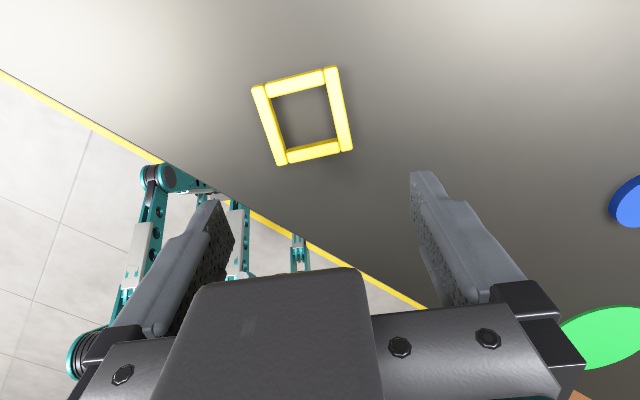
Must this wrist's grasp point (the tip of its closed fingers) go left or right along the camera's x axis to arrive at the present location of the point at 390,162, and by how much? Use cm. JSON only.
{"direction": "right", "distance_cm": 5.5}

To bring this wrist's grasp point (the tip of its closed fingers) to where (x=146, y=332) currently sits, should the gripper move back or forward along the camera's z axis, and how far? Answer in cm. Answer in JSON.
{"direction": "back", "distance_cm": 6.7}

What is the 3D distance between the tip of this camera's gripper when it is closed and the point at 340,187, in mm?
86

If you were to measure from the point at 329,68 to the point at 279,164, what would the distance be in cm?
7.3

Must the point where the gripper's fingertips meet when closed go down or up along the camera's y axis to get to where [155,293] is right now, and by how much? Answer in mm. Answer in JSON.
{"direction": "down", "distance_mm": 27}

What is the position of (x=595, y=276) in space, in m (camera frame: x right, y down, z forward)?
(0.263, 0.073, 0.293)

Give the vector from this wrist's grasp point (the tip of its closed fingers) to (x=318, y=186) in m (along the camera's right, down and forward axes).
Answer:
(0.000, -0.015, 0.082)

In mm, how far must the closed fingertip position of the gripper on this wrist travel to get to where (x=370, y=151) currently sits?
87

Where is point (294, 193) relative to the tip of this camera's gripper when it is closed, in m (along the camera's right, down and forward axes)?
(-0.019, -0.010, 0.085)

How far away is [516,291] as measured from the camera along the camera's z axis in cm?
8.0

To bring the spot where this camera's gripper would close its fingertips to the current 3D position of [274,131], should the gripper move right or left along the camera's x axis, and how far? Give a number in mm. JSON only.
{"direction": "left", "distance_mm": 29}

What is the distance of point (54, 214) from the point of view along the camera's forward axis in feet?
4.225

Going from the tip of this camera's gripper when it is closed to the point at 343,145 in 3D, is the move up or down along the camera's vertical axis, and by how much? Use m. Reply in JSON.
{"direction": "up", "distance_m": 0.042}

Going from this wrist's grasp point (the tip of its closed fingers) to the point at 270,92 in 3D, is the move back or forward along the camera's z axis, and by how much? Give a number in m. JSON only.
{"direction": "forward", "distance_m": 0.035}

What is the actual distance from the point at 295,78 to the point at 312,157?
54 mm

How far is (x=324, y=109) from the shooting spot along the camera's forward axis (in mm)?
209

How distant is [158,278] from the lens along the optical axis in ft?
0.355

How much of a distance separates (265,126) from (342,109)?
0.052 meters

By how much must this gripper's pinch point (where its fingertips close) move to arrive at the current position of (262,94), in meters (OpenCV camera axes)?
(-0.035, -0.071, 0.036)

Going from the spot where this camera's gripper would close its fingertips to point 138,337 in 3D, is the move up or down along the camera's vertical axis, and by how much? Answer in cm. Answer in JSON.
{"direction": "down", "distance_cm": 3.6}
